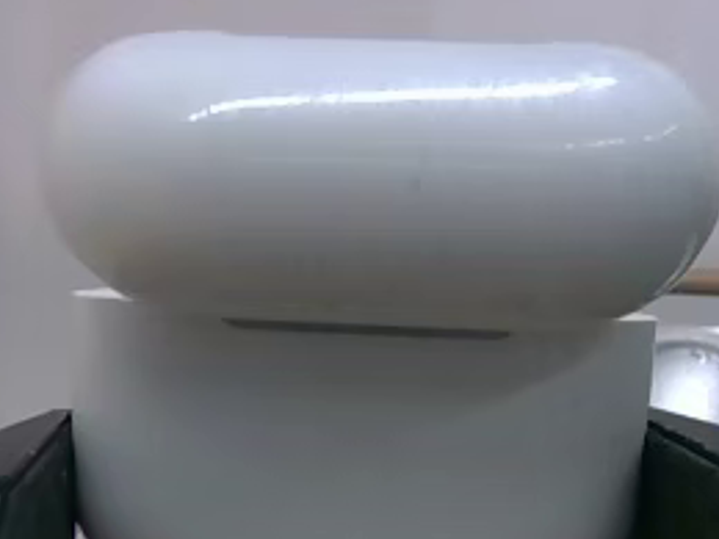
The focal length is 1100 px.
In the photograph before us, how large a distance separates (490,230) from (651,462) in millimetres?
29

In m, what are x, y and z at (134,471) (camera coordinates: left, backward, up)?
(0.019, -0.091, -0.017)

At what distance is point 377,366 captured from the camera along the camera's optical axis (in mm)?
91

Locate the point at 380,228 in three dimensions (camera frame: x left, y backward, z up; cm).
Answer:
(-0.1, -7.9, 0.3)

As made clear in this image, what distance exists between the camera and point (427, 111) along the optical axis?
0.079 m

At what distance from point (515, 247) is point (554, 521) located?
2.6 centimetres

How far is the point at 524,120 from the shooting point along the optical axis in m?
0.080

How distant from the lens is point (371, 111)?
0.079m

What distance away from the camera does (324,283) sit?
0.268 feet

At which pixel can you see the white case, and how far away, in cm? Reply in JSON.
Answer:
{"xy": [369, 413], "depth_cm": 9.1}

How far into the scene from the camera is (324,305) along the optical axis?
0.084 meters

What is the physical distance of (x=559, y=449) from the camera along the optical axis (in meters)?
0.091

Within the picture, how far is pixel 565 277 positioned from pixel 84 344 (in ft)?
0.135

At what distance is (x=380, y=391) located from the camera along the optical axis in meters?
0.091
